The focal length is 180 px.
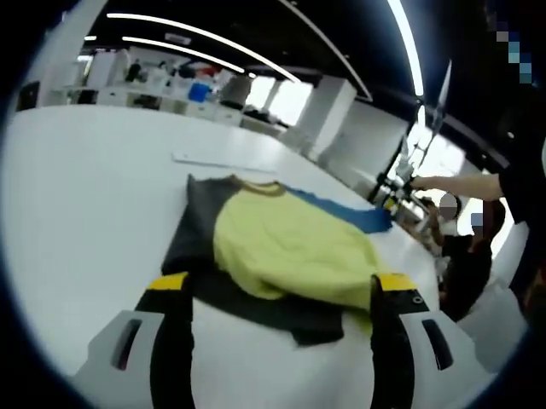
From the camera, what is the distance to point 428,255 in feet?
1.68

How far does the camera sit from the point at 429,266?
417 mm

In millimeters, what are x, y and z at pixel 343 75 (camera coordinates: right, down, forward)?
(1529, -3025, 3437)

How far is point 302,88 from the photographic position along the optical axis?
15.315 feet

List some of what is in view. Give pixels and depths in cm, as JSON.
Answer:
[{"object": "garment", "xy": [281, 246], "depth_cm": 22.6}, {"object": "thin pale strip", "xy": [223, 162], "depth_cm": 40.9}, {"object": "blue sleeve", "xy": [353, 212], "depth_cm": 50.5}]

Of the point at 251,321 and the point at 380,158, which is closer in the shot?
the point at 251,321

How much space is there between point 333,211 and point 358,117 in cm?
489.4

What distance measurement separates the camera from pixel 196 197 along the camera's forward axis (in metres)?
0.24

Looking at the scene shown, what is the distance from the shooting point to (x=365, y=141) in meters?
4.17

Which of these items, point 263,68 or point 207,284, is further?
point 263,68

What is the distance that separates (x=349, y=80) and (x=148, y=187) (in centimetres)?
480.7

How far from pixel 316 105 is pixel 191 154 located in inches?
173.36

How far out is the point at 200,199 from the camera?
0.24 meters

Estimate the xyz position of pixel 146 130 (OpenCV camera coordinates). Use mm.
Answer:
(-378, -196, 380)

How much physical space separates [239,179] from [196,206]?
133mm

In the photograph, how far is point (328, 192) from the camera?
58.1 cm

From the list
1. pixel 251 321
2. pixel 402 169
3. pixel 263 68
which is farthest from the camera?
pixel 263 68

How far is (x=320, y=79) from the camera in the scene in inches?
162.90
